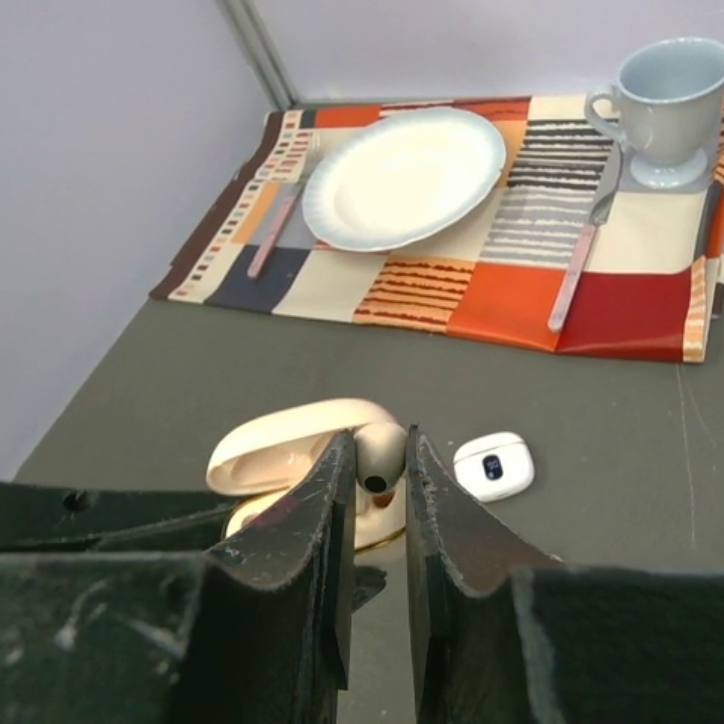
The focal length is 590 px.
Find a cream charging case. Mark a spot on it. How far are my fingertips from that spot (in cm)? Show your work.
Where the fingertips would meet: pixel (384, 447), depth ≈ 14.9 cm
Cream charging case: pixel (492, 463), depth ≈ 40.3 cm
Ahead = object depth - fingertip depth = 40.3 - 14.9 = 25.4 cm
Right of the fingertips ≈ 6.7 cm
Down from the fingertips ≈ 4.6 cm
Distance = sqrt(ahead^2 + right^2 + down^2) = sqrt(25.4^2 + 6.7^2 + 4.6^2) = 26.7 cm
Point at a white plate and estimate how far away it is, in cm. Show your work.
Position in the image: (408, 177)
Edges: (309, 226), (498, 131)
Span in the image = sqrt((498 - 309)^2 + (226 - 131)^2) = 212 px
Physical span ≈ 20.7 cm
Distance = focal length * physical span / span in the image = 590 * 20.7 / 212 = 57.6 cm
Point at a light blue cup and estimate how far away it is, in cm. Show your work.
Position in the image: (659, 74)
Edges: (628, 58), (707, 140)
Span in the image = sqrt((707 - 628)^2 + (140 - 58)^2) = 114 px
Physical span ≈ 9.5 cm
Distance = focal length * physical span / span in the image = 590 * 9.5 / 114 = 49.2 cm
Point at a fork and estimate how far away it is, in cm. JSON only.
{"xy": [287, 211], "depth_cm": 66.6}
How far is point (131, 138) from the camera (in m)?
0.66
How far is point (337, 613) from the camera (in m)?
0.08
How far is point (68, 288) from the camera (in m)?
0.62
